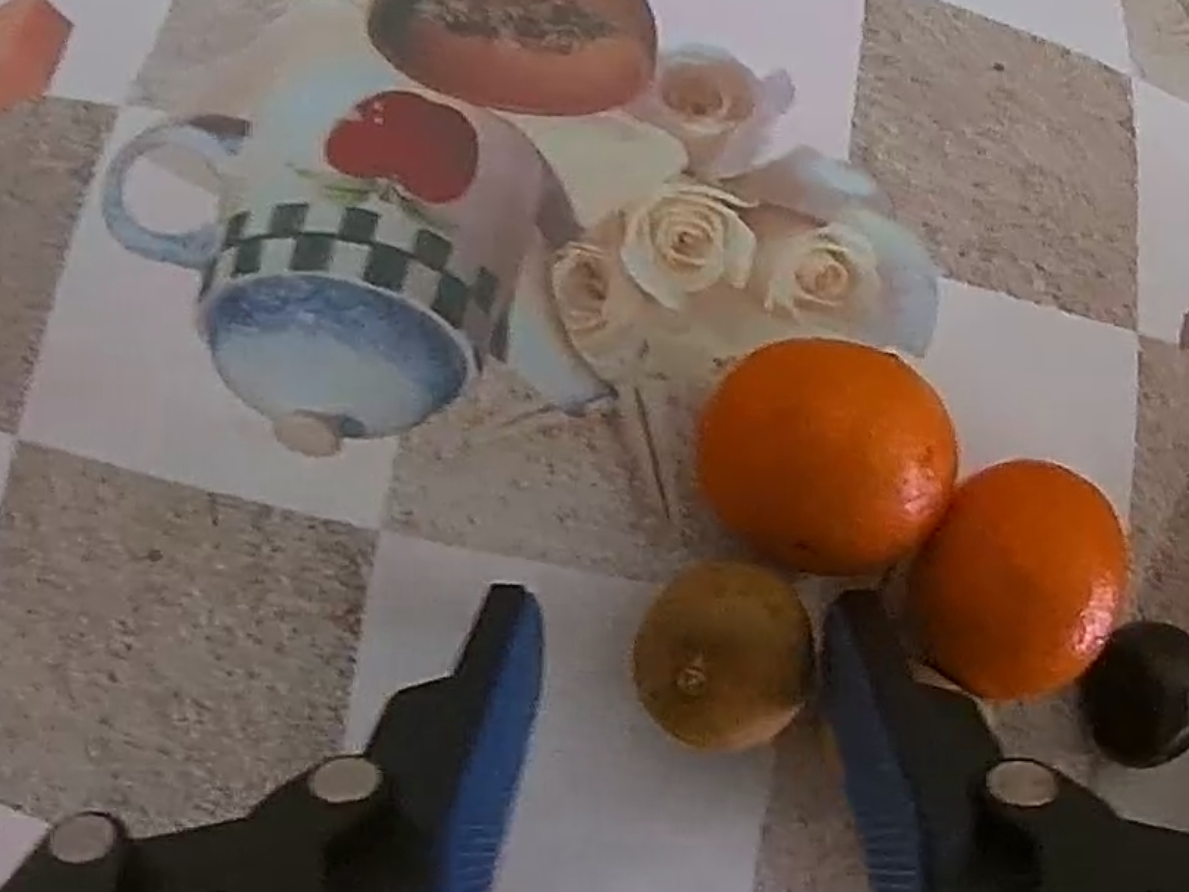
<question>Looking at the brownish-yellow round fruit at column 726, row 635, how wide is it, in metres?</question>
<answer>0.024 metres</answer>
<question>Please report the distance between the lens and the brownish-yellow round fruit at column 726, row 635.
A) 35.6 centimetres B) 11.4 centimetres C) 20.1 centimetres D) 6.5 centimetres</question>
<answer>B)</answer>
